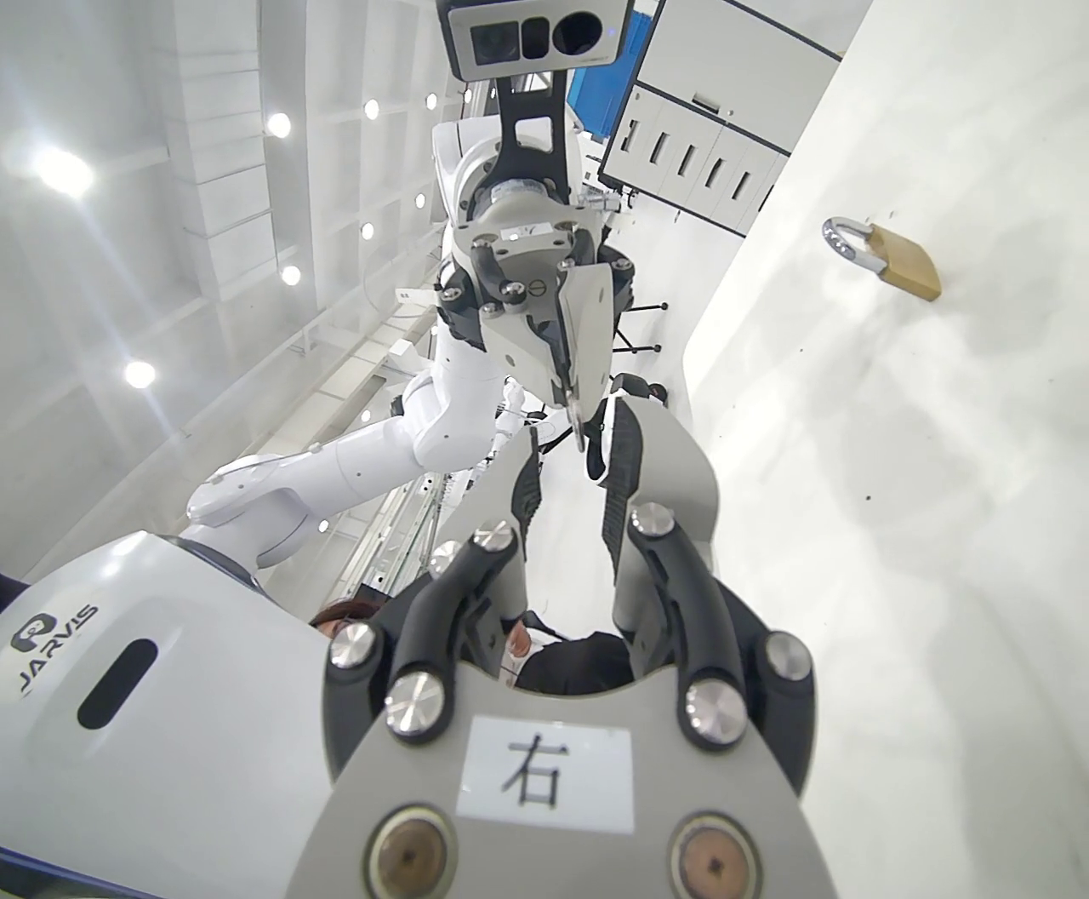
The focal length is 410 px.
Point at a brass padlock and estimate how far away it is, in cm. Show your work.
Pixel: (888, 262)
Endpoints: (823, 224), (940, 282)
Size in the image = √((940 - 823)² + (282 - 224)²) = 131 px
Real size ≈ 6.6 cm
Distance = focal length × real size / size in the image = 410 × 6.6 / 131 = 20.7 cm
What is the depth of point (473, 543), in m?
0.087
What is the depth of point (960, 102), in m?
0.209
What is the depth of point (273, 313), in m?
4.426
